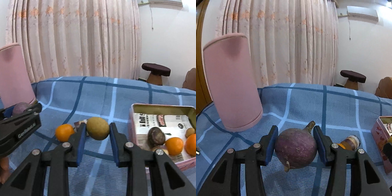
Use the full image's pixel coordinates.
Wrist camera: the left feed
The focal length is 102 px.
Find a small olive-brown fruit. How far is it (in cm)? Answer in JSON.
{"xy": [97, 128], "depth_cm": 10.7}
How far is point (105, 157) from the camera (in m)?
0.158
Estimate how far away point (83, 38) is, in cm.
106.4
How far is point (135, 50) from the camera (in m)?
1.910
